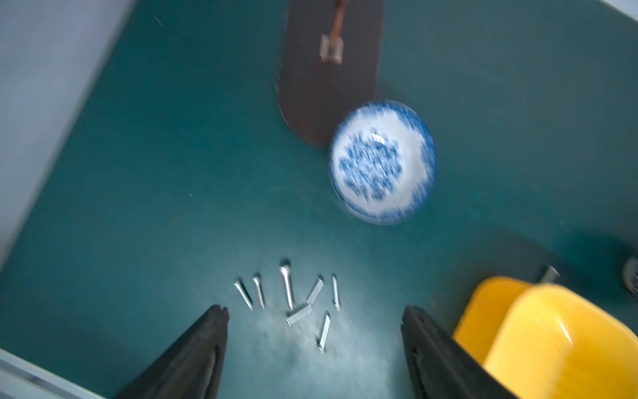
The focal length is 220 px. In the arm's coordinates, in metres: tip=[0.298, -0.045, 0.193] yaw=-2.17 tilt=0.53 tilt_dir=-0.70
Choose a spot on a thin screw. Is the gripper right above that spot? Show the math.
Thin screw: pixel (238, 283)
Going straight down, the gripper lands at: (307, 245)
Offset right in the image ≈ -0.085 m
Offset up in the image ≈ -0.041 m
Image right, in the arm's axes = (cos(yaw), sin(yaw)) = (cos(-2.17), sin(-2.17)) = (-0.564, -0.826)
Image up, in the arm's axes = (-sin(yaw), cos(yaw)) = (0.826, -0.564)
Move = offset right × image right + offset up × image up = -0.085 × (-0.564, -0.826) + (-0.041) × (0.826, -0.564) = (0.014, 0.093) m
New position = tip + move = (0.298, -0.045) + (0.014, 0.093) = (0.312, 0.048) m
Length of the move = √(0.014² + 0.093²) = 0.094 m
Lined up (within 0.02 m)? 0.094 ≥ 0.02, so no
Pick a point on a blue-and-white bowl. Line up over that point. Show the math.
Blue-and-white bowl: pixel (382, 151)
Going straight down, the gripper lands at: (307, 245)
Offset right in the image ≈ 0.092 m
Offset up in the image ≈ 0.109 m
Image right, in the arm's axes = (cos(yaw), sin(yaw)) = (cos(-2.17), sin(-2.17)) = (-0.564, -0.826)
Image up, in the arm's axes = (-sin(yaw), cos(yaw)) = (0.826, -0.564)
Move = offset right × image right + offset up × image up = 0.092 × (-0.564, -0.826) + 0.109 × (0.826, -0.564) = (0.038, -0.137) m
New position = tip + move = (0.298, -0.045) + (0.038, -0.137) = (0.336, -0.182) m
Length of the move = √(0.038² + (-0.137)²) = 0.142 m
Lined up already (within 0.02 m)? 0.142 ≥ 0.02, so no
